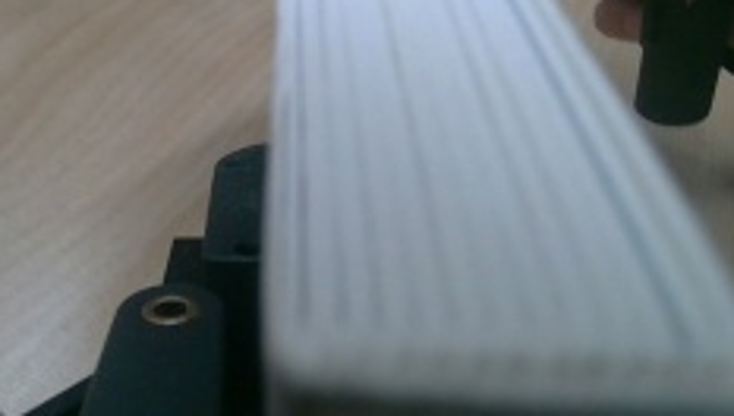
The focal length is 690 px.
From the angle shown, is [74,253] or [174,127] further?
[174,127]

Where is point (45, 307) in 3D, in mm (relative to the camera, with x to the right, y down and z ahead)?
(-75, 24, 152)

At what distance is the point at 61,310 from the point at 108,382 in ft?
0.334

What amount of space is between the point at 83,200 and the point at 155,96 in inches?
1.98

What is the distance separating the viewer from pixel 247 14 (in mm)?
260

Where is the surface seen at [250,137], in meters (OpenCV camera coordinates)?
(-0.038, -0.023, 0.219)

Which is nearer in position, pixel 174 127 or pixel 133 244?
pixel 133 244

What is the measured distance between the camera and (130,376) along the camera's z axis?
64mm

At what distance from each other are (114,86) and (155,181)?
39 mm

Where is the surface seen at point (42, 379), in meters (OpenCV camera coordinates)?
(-0.071, 0.038, 0.142)

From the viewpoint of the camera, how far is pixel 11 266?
0.503 feet

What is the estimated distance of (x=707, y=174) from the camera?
33.4 cm

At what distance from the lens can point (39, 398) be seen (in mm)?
139

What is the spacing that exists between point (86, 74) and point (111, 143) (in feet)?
0.096

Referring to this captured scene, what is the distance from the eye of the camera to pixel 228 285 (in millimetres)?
86

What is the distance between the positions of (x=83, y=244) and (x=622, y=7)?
17.0cm

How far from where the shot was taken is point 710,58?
0.768 ft

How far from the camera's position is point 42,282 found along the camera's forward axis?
15.5 centimetres

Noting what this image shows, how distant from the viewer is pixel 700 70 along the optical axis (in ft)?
0.773
